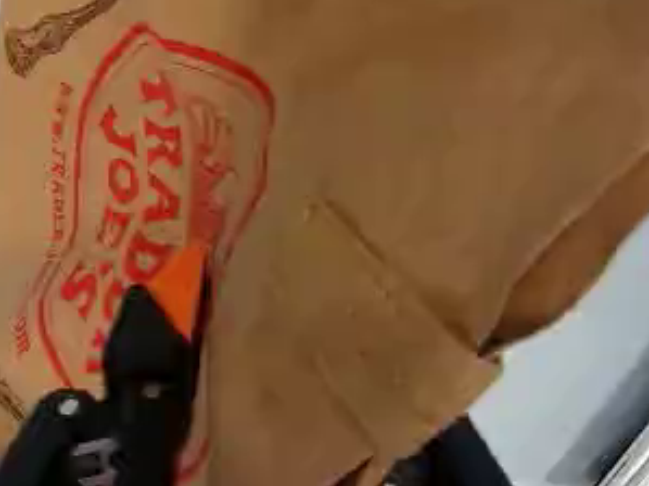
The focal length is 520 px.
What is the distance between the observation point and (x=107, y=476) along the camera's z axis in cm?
11.9

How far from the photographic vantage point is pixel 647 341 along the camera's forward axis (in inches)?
19.61

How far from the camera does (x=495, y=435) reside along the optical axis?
0.527 meters

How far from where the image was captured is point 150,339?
0.377ft

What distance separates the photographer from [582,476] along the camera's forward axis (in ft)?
1.883
